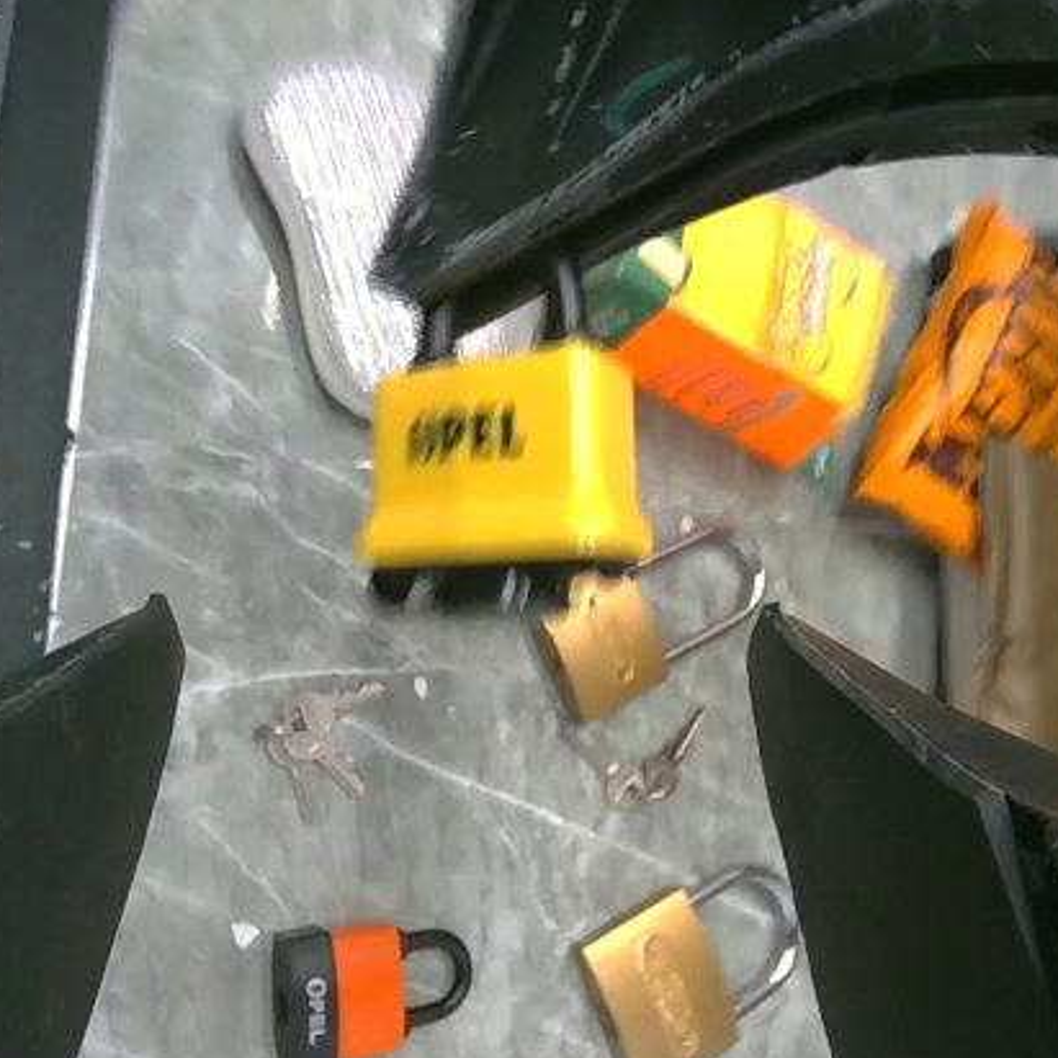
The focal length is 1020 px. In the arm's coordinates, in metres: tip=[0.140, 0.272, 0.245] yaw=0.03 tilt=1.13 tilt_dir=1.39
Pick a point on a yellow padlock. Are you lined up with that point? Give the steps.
Yellow padlock: at (508, 495)
Where the gripper would land if lowered straight down: (228, 686)
Offset right in the picture ≈ 0.009 m
Offset up in the picture ≈ 0.023 m
Picture right, in the arm's axes = (cos(yaw), sin(yaw)) = (cos(0.03), sin(0.03)) = (1.000, 0.030)
Picture up, in the arm's axes = (-sin(yaw), cos(yaw)) = (-0.030, 1.000)
Move = offset right × picture right + offset up × picture up = 0.009 × (1.000, 0.030) + 0.023 × (-0.030, 1.000) = (0.008, 0.023) m
Target = tip + move = (0.140, 0.272) + (0.008, 0.023) = (0.148, 0.295) m
Distance to move = √(0.008² + 0.023²) = 0.024 m
Lined up (within 0.02 m)? 0.024 ≥ 0.02, so no
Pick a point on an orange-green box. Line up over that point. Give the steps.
Orange-green box: at (747, 315)
Where the gripper would land if lowered straight down: (228, 686)
Offset right in the picture ≈ 0.182 m
Offset up in the picture ≈ 0.145 m
Picture right, in the arm's axes = (cos(yaw), sin(yaw)) = (cos(0.03), sin(0.03)) = (1.000, 0.030)
Picture up, in the arm's axes = (-sin(yaw), cos(yaw)) = (-0.030, 1.000)
Move = offset right × picture right + offset up × picture up = 0.182 × (1.000, 0.030) + 0.145 × (-0.030, 1.000) = (0.178, 0.150) m
Target = tip + move = (0.140, 0.272) + (0.178, 0.150) = (0.318, 0.422) m
Distance to move = √(0.178² + 0.150²) = 0.233 m
Lined up before moving (within 0.02 m)? 0.233 ≥ 0.02, so no
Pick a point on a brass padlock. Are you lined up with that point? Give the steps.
Brass padlock: at (657, 976)
Where the gripper would land if lowered straight down: (228, 686)
Offset right in the picture ≈ 0.168 m
Offset up in the picture ≈ -0.109 m
Picture right, in the arm's axes = (cos(yaw), sin(yaw)) = (cos(0.03), sin(0.03)) = (1.000, 0.030)
Picture up, in the arm's axes = (-sin(yaw), cos(yaw)) = (-0.030, 1.000)
Move = offset right × picture right + offset up × picture up = 0.168 × (1.000, 0.030) + (-0.109) × (-0.030, 1.000) = (0.171, -0.104) m
Target = tip + move = (0.140, 0.272) + (0.171, -0.104) = (0.311, 0.168) m
Distance to move = √(0.171² + (-0.104)²) = 0.200 m
Lined up (within 0.02 m)? 0.200 ≥ 0.02, so no
